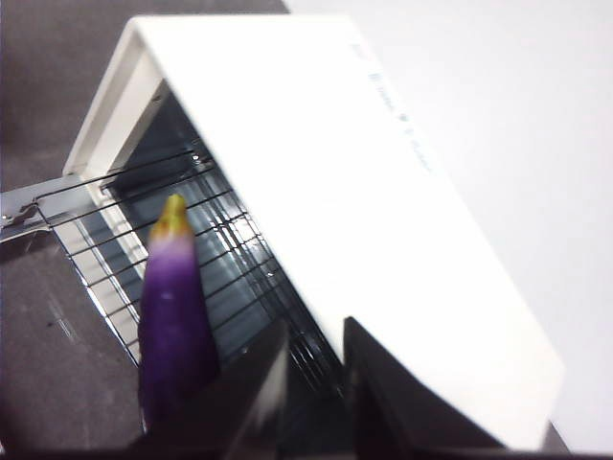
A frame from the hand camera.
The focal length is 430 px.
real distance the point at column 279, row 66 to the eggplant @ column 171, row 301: 162 mm
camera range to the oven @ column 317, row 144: 273 mm
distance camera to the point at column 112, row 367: 337 mm
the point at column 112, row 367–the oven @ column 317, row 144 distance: 235 mm
